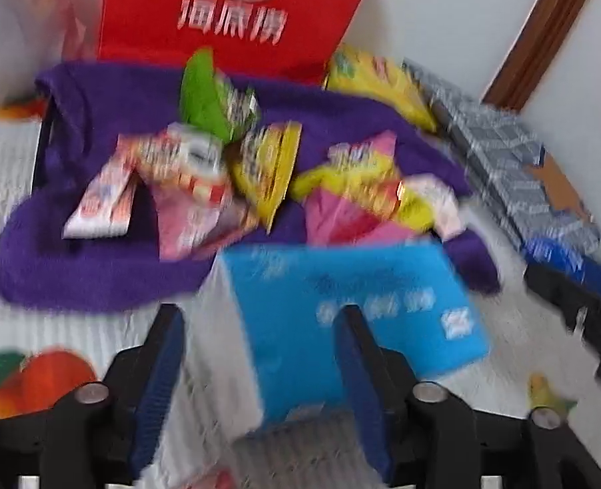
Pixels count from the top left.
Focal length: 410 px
closer one? the spot at (174,202) / the spot at (514,207)

The spot at (174,202)

Report the depth value at the spot at (121,283).

About 7.6 inches

What distance is the spot at (18,337) from the camera at?

About 7.0 inches

